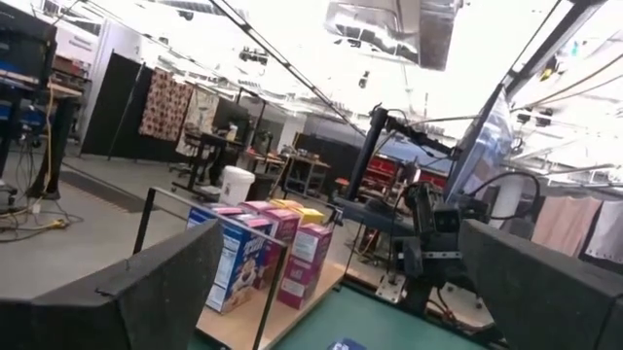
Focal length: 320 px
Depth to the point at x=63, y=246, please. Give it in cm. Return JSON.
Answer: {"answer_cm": 213.2}
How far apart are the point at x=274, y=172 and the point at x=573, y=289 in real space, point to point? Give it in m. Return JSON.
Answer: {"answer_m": 4.980}
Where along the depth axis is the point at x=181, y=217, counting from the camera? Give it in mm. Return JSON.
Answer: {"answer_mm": 3137}
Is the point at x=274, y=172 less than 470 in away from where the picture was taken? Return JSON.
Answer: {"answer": true}
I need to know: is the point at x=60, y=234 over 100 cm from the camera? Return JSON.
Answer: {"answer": true}
